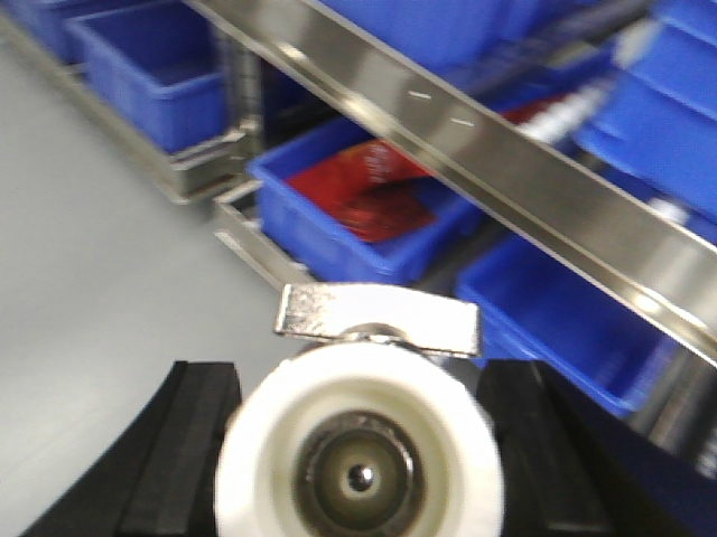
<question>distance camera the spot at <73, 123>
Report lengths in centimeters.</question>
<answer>approx. 166.9 cm</answer>
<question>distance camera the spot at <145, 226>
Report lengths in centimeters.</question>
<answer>approx. 137.0 cm</answer>
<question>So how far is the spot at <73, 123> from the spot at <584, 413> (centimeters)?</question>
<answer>approx. 185.2 cm</answer>
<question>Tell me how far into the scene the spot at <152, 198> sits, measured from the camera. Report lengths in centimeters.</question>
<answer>approx. 143.1 cm</answer>
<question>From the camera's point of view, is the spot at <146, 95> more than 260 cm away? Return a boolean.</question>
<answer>false</answer>
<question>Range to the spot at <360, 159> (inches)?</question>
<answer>approx. 46.1 in</answer>
